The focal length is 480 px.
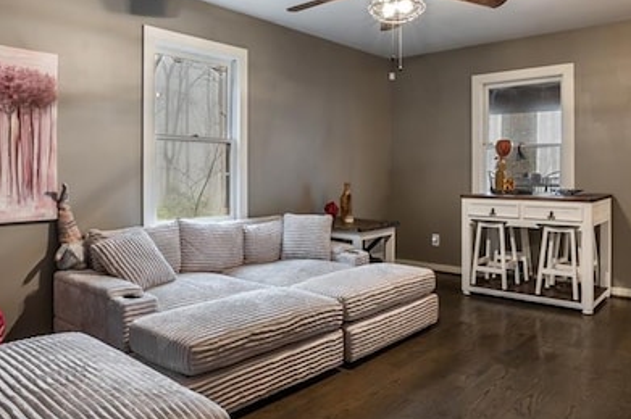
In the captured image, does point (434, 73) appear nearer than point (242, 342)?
No

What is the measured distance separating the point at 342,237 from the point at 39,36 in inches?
112

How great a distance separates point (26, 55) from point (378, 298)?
2.68 metres

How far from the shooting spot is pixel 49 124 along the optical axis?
2.94 m

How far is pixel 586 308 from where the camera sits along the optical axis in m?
4.08

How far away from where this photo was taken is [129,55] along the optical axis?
3.34 m

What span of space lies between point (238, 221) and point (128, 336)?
1.71m

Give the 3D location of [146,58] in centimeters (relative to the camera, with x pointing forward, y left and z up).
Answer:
(342, 126, 112)

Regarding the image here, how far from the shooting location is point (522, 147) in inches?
201

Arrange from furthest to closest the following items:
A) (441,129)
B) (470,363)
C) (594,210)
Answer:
(441,129) → (594,210) → (470,363)

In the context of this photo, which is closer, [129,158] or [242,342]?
[242,342]

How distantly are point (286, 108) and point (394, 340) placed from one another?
242 cm

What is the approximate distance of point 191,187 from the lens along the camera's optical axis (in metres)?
3.96

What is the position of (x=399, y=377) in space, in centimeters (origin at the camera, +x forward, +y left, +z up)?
(283, -47, -96)

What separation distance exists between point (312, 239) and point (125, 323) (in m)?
1.88

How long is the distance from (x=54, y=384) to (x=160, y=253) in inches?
65.5

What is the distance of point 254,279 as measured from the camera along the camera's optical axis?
3.40m

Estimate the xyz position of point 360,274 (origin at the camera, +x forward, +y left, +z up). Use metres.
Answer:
(3.41, -0.31, -0.45)

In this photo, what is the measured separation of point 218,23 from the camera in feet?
12.8

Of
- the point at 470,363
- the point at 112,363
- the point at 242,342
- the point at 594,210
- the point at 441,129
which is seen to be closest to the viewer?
the point at 112,363

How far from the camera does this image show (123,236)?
3030 millimetres

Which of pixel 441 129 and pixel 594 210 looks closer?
pixel 594 210

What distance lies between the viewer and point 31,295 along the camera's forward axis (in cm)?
296
